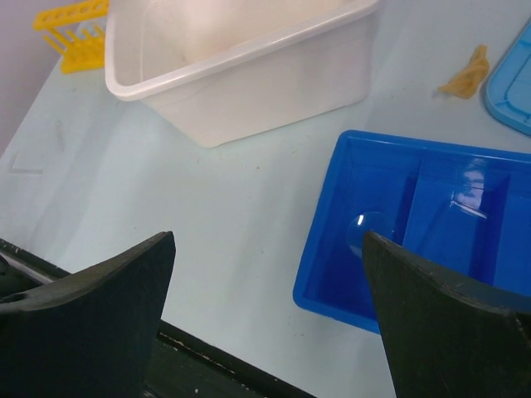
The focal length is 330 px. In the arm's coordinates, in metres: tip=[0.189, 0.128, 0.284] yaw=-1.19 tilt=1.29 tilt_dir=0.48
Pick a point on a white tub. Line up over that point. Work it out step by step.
White tub: pixel (231, 70)
Going straight down, the gripper lands at: (339, 295)
Offset right in the image ≈ -0.078 m
Offset up in the image ≈ 0.220 m
Image right, in the arm's axes = (cos(yaw), sin(yaw)) = (cos(-1.19), sin(-1.19)) = (0.372, -0.928)
Image up, in the arm's axes = (-sin(yaw), cos(yaw)) = (0.928, 0.372)
Move = offset right · image right + offset up · image up = -0.078 · (0.372, -0.928) + 0.220 · (0.928, 0.372) = (0.175, 0.154) m
Goal = tip + move = (0.189, 0.128) + (0.175, 0.154) = (0.364, 0.282) m
Distance to move = √(0.175² + 0.154²) = 0.233 m
Already lined up (within 0.02 m)? 0.233 ≥ 0.02, so no
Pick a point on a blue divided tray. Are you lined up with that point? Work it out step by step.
Blue divided tray: pixel (450, 202)
Going straight down, the gripper lands at: (339, 295)
Offset right in the image ≈ 0.137 m
Offset up in the image ≈ 0.099 m
Image right, in the arm's axes = (cos(yaw), sin(yaw)) = (cos(-1.19), sin(-1.19)) = (0.372, -0.928)
Image up, in the arm's axes = (-sin(yaw), cos(yaw)) = (0.928, 0.372)
Move = offset right · image right + offset up · image up = 0.137 · (0.372, -0.928) + 0.099 · (0.928, 0.372) = (0.143, -0.090) m
Goal = tip + move = (0.189, 0.128) + (0.143, -0.090) = (0.332, 0.038) m
Distance to move = √(0.143² + (-0.090)²) = 0.169 m
Lined up (within 0.02 m)? 0.169 ≥ 0.02, so no
